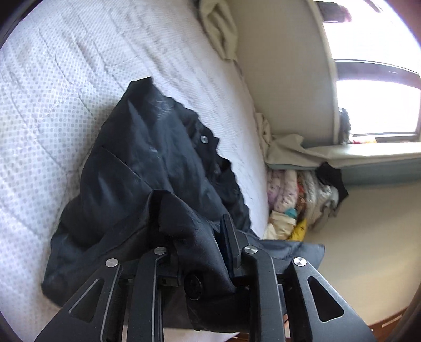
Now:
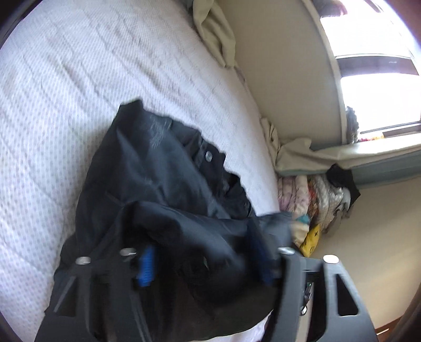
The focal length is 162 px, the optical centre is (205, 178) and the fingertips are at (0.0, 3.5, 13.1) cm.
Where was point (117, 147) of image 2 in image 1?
[127, 116]
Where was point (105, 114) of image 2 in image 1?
[113, 91]
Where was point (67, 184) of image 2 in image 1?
[73, 150]
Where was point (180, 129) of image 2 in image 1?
[181, 110]
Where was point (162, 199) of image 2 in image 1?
[163, 168]
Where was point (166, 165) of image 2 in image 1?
[169, 139]
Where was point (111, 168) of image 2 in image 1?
[120, 134]
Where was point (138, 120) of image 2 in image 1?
[148, 95]
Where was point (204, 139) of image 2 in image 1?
[201, 122]
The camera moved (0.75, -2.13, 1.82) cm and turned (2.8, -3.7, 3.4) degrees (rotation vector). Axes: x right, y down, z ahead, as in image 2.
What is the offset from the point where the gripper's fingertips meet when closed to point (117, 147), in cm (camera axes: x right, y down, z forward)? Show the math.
In image 1: (127, 116)
Lens distortion: too large to triangulate
Estimated depth ≈ 12.7 cm
Right of the camera ≈ -7.9 cm
Down from the camera ≈ -2.8 cm
Offset = (right, down, depth) - fingertips = (-7.9, -2.8, 12.7) - (0.0, 3.5, 13.1) = (-7.9, -6.3, -0.4) cm
Between the fingers? no
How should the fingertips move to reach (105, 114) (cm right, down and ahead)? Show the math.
In image 1: (113, 91)
Lens distortion: too large to triangulate
Estimated depth ≈ 17.4 cm
Right of the camera ≈ -13.4 cm
Down from the camera ≈ -8.5 cm
Offset = (right, down, depth) - fingertips = (-13.4, -8.5, 17.4) - (0.0, 3.5, 13.1) = (-13.4, -12.0, 4.3) cm
Between the fingers? no
